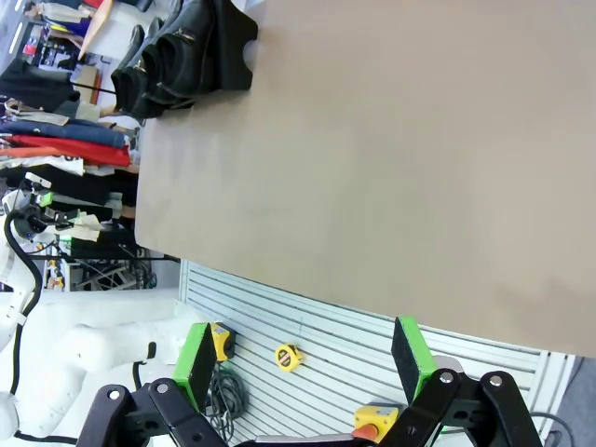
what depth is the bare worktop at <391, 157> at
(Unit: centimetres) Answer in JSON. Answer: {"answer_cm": 43.7}
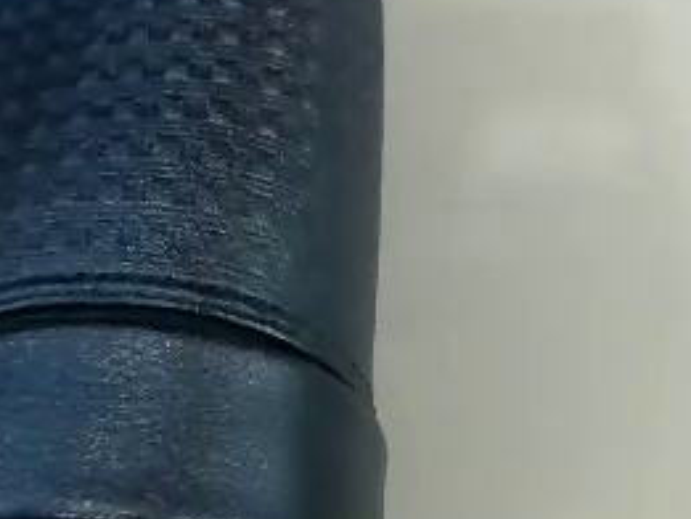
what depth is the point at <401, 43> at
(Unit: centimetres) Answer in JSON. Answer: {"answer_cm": 17.7}
